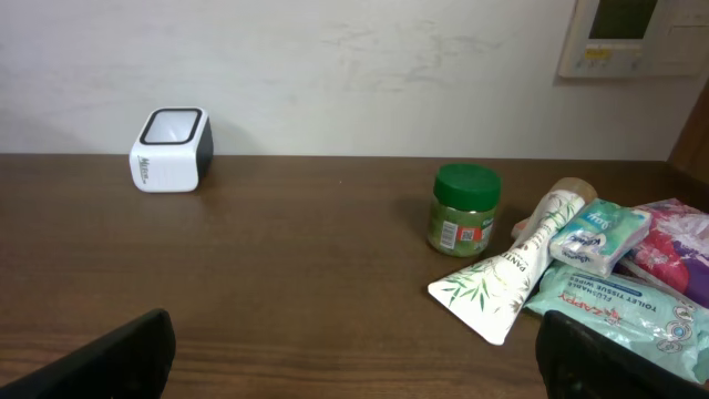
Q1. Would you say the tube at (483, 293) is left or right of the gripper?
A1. Right, no doubt.

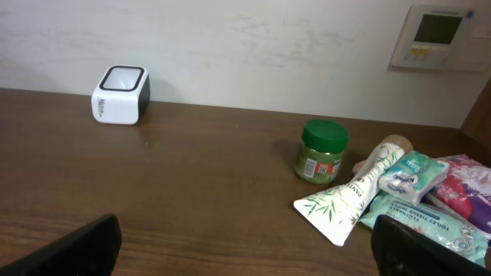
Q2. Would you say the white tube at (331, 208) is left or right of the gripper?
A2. Right, no doubt.

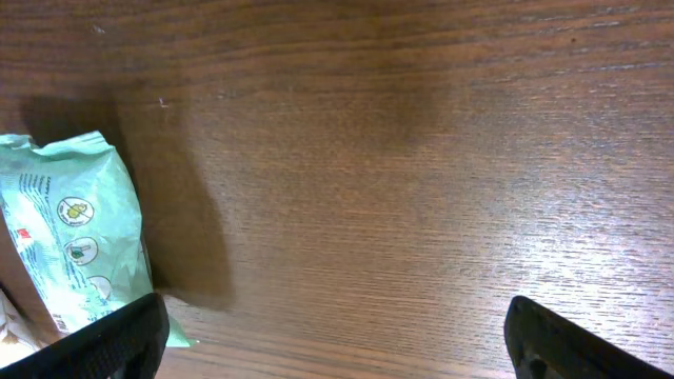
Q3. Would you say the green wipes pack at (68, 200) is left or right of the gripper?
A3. Left, no doubt.

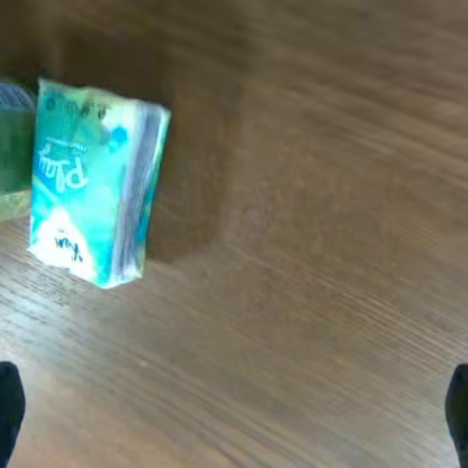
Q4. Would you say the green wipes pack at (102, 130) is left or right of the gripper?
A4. Left, no doubt.

